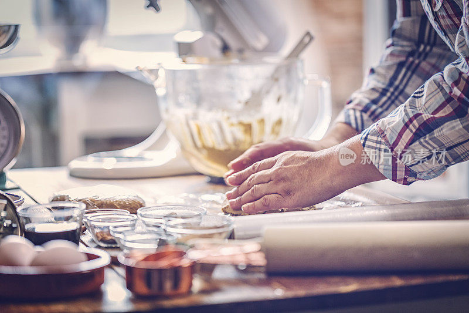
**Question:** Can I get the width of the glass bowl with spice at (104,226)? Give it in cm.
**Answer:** 6.4

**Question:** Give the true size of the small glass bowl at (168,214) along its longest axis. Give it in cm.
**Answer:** 9.6

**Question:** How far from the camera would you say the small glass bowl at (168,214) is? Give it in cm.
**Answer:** 113.0

